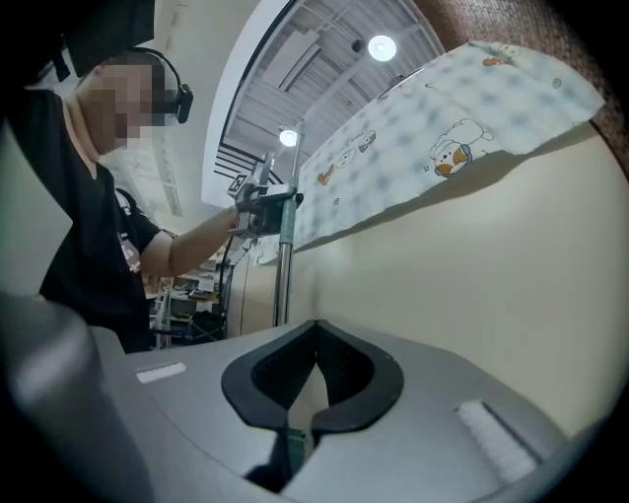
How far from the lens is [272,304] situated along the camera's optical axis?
664 mm

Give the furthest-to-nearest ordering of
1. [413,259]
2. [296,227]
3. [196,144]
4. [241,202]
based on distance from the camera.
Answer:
[196,144]
[296,227]
[241,202]
[413,259]

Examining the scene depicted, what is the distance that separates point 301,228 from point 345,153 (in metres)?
0.282

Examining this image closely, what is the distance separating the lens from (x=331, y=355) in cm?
8.7

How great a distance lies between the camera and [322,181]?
462 millimetres

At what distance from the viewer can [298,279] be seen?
0.489 m

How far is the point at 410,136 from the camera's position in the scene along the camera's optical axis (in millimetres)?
218

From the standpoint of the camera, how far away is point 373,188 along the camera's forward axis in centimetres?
28.6

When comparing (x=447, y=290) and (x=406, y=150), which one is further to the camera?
(x=406, y=150)

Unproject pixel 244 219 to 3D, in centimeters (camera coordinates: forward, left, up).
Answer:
(31.4, 15.7, 7.2)

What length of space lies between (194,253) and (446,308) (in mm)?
529

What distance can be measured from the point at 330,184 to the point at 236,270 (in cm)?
173.3

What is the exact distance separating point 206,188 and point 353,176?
101.70 inches

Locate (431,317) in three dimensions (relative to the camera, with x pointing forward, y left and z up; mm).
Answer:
(168, -164, -93)

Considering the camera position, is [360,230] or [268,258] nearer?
[360,230]

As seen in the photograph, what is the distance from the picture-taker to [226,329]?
5.626 ft

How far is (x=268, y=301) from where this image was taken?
0.706 m

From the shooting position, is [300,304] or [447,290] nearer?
[447,290]

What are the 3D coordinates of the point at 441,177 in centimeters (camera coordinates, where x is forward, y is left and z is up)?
(16.8, -18.9, 11.1)

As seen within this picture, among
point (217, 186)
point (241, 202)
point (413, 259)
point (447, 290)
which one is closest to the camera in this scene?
point (447, 290)

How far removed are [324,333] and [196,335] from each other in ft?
7.855

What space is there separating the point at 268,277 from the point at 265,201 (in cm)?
54.2

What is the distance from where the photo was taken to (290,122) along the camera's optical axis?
3357 mm
